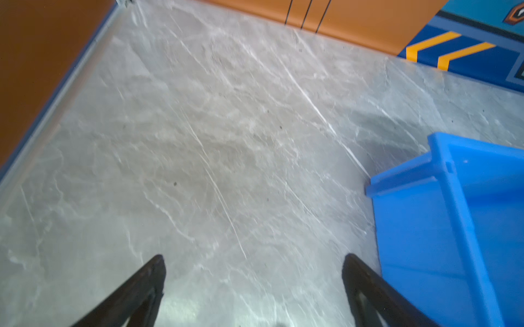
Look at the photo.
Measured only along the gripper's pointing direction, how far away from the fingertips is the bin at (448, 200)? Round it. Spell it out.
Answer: Seven centimetres.
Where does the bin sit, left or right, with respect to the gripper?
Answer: Right.
